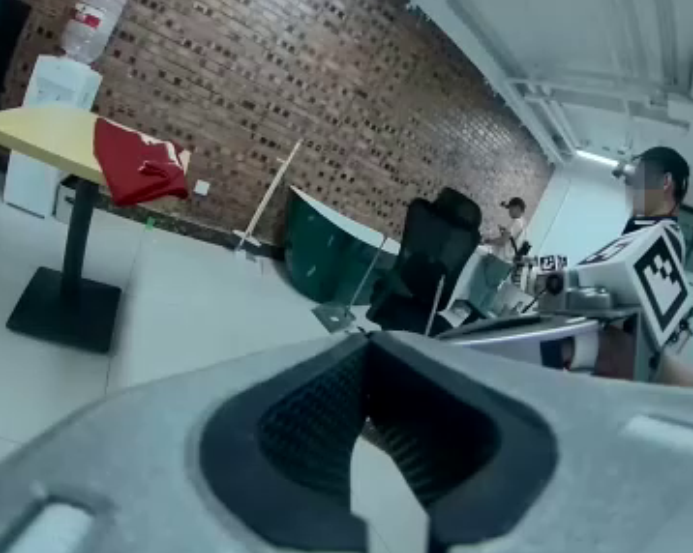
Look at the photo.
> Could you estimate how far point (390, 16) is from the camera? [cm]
Roughly 165.8 centimeters from the viewpoint.
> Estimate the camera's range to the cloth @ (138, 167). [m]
Roughly 0.680 meters.
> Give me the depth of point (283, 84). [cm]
It's roughly 169.6 centimeters from the lens.
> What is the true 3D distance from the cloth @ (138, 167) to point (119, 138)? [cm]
roughly 27.9 centimeters
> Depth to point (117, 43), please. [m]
Estimated at 1.126 meters.
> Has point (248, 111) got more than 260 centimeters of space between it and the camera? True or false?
false
